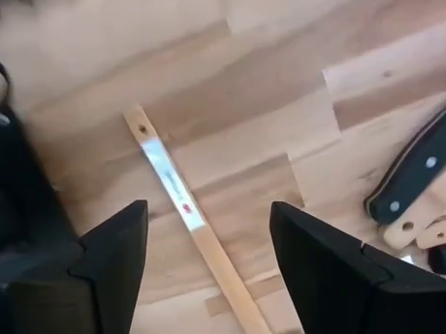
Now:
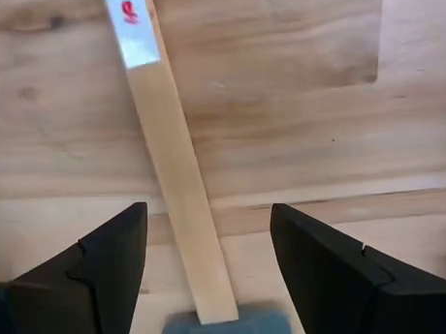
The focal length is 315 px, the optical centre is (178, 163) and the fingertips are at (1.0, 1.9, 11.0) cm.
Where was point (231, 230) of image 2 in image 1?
[259, 295]
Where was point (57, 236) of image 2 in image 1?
[163, 323]
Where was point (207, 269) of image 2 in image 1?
[253, 320]
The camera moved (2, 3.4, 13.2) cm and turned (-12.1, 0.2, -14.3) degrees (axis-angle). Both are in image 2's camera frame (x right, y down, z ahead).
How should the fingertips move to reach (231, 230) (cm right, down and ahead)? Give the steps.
In image 1: (259, 295)
Lens distortion: small
Corrected for the turn = (259, 295) rotated by (12.1, -0.2, 14.3) degrees = (228, 237)
Parallax in y = 237 − 230 = 7 px, too small to triangulate
Estimated depth ≈ 13.9 cm
Right of the camera = (x − centre x) × depth / focal length = (231 − 178) × 13.9 / 315 = 2.3 cm
Down from the camera = (y − centre y) × depth / focal length = (230 − 163) × 13.9 / 315 = 3.0 cm
From the fingertips = (right, down, depth) − fingertips = (2.3, 3.0, 13.9) − (1.0, 1.9, 11.0) = (1.3, 1.1, 2.9) cm
Between the fingers? no
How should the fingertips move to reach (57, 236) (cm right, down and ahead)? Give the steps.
In image 1: (163, 323)
Lens distortion: small
Corrected for the turn = (163, 323) rotated by (12.1, -0.2, 14.3) degrees = (135, 239)
Parallax in x = 135 − 57 = 78 px
Pixels from centre = 135 − 178 = -43 px
Depth = (focal length × move right − pixels from centre × move ahead) / parallax = (315 × 2 − (-43) × 13.2) / 78 = (630 − (-567.6)) / 78 = 1197.6 / 78 = 15.4 cm
Right of the camera = (x − centre x) × depth / focal length = (57 − 178) × 15.4 / 315 = -5.9 cm
Down from the camera = (y − centre y) × depth / focal length = (236 − 163) × 15.4 / 315 = 3.6 cm
From the fingertips = (right, down, depth) − fingertips = (-5.9, 3.6, 15.4) − (1.0, 1.9, 11.0) = (-6.9, 1.7, 4.4) cm
Between the fingers? no
